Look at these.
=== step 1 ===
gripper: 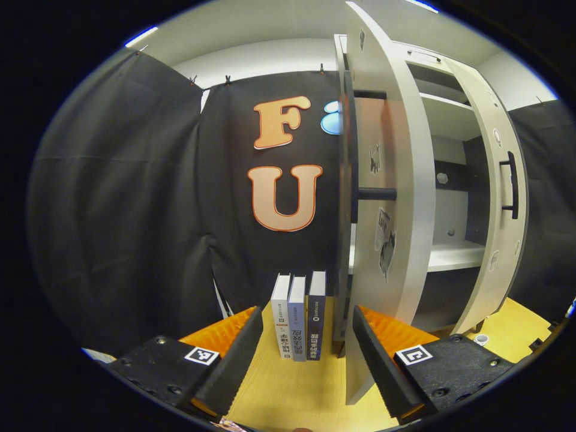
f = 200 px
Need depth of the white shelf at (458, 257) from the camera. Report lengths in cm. 32.3
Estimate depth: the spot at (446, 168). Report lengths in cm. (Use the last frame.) 50.1
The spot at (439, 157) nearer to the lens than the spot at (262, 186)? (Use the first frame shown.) Yep
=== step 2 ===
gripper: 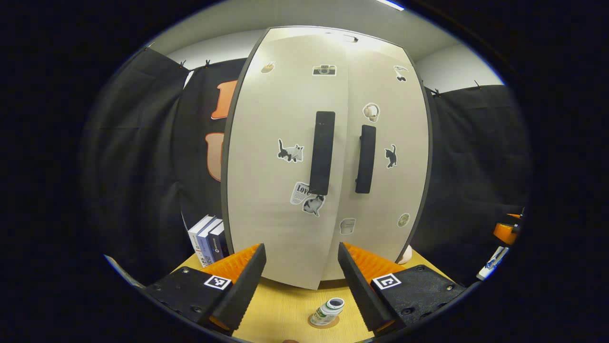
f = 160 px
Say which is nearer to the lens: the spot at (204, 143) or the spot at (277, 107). spot at (277, 107)
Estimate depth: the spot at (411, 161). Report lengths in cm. 25.6
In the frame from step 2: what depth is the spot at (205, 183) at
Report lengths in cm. 80.3
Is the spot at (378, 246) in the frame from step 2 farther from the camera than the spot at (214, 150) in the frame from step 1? Nope
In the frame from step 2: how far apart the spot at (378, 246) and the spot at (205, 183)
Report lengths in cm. 95.2
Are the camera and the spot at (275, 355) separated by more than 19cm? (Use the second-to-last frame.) Yep
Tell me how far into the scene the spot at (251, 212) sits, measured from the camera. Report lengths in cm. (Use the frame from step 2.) 28.9
